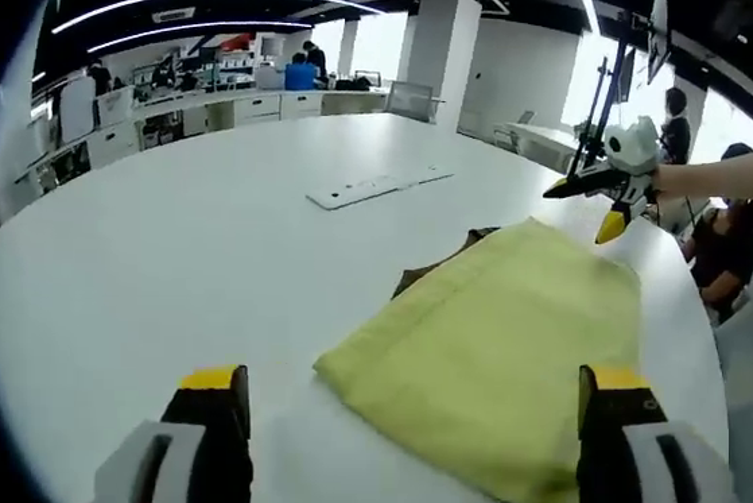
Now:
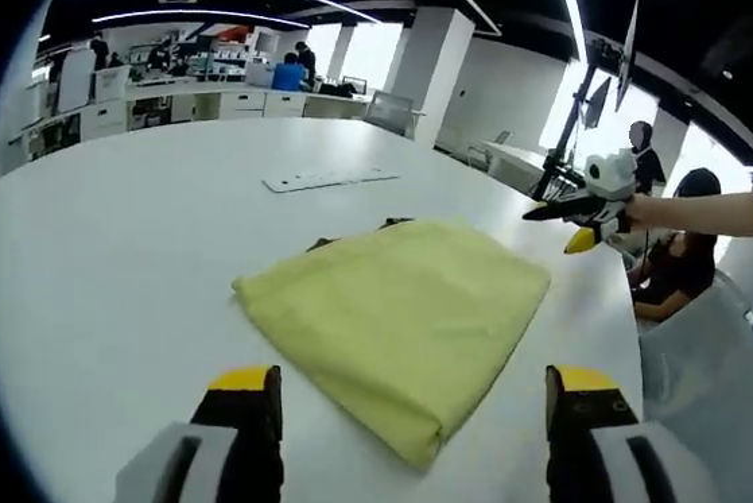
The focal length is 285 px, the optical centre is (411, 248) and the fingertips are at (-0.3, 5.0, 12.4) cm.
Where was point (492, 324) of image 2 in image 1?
[612, 346]
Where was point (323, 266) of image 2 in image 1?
[425, 310]
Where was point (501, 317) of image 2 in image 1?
[619, 339]
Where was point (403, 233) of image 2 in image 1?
[499, 250]
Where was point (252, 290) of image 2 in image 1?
[345, 366]
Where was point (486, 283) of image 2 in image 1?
[595, 300]
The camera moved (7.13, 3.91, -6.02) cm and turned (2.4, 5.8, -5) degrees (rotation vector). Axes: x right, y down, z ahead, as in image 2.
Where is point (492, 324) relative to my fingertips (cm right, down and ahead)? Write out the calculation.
In image 1: (612, 346)
Lens distortion: too large to triangulate
Depth by eye ~ 27.2 cm
Right of the camera ~ 8.2 cm
Down from the camera ~ 7.6 cm
Offset = (right, down, depth) - fingertips = (8.2, 7.6, 27.2) - (-0.3, 5.0, 12.4) = (8.5, 2.6, 14.8) cm
Between the fingers? no
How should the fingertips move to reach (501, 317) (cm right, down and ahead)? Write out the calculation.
In image 1: (619, 339)
Lens distortion: too large to triangulate
Depth by eye ~ 28.5 cm
Right of the camera ~ 9.6 cm
Down from the camera ~ 7.3 cm
Offset = (right, down, depth) - fingertips = (9.6, 7.3, 28.5) - (-0.3, 5.0, 12.4) = (9.9, 2.3, 16.1) cm
Between the fingers? no
